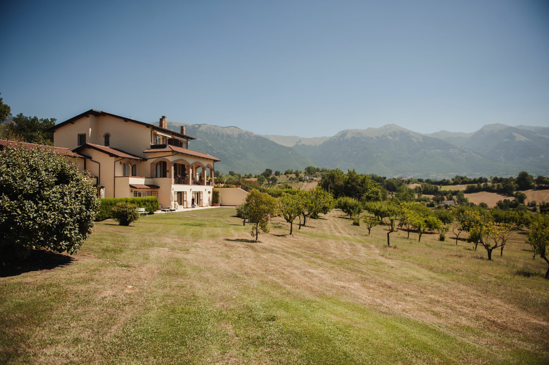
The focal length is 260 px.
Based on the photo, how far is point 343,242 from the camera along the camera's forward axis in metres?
25.0

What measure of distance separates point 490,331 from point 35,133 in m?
69.4

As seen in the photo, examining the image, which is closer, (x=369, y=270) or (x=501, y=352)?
(x=501, y=352)

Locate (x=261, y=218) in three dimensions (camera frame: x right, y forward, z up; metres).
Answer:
(-0.94, 19.45, -2.63)

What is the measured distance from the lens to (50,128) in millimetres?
37688

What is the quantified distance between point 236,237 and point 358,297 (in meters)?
11.2

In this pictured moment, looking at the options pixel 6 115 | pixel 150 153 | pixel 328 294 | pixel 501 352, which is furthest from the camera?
pixel 6 115

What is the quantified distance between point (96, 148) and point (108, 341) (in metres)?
31.6

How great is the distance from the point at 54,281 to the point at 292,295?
7280 millimetres

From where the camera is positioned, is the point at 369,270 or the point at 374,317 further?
the point at 369,270

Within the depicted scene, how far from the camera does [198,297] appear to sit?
815 centimetres

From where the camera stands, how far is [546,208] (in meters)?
70.1

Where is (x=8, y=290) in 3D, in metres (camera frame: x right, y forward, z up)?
(-6.69, 6.62, -2.72)

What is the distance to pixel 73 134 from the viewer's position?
3612cm

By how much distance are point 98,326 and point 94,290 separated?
73.0 inches

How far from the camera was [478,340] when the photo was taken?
7.97 metres

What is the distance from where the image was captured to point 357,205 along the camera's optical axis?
56.7 metres

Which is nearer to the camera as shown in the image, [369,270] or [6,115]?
[369,270]

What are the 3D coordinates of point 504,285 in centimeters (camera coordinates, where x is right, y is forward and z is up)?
(1281, 1468, -577)

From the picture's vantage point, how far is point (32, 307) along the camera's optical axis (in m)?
6.05

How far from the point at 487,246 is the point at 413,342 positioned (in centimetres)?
2324

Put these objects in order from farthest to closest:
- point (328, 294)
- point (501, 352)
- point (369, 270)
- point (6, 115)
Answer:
point (6, 115) > point (369, 270) > point (328, 294) > point (501, 352)

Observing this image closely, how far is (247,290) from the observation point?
930 cm
